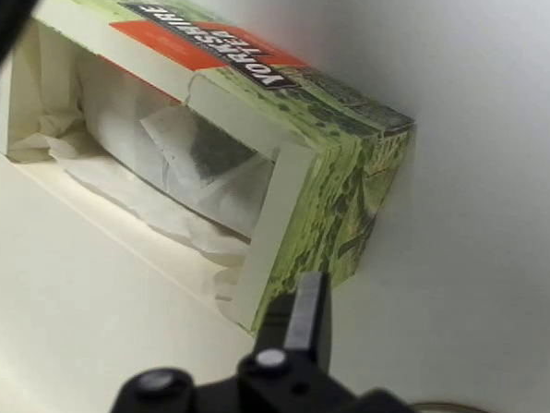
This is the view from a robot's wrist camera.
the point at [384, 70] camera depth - 446 millimeters
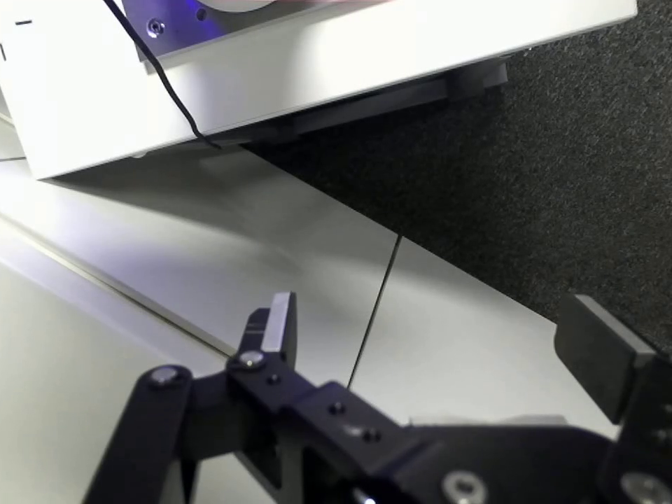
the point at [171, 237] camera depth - 598 millimeters
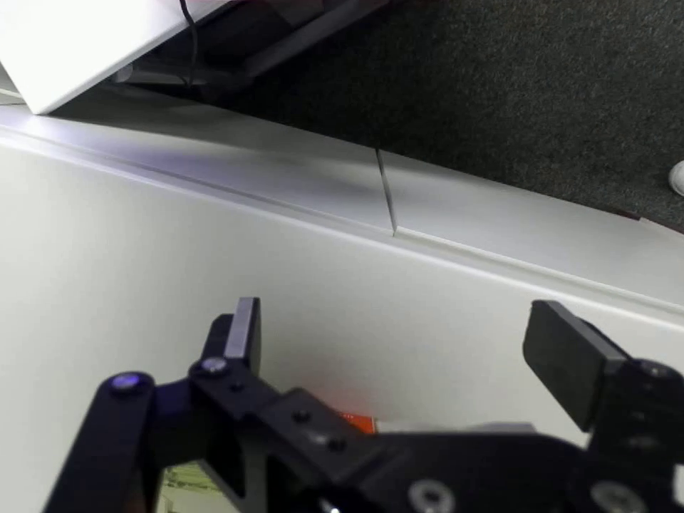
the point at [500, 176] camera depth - 1334 millimeters
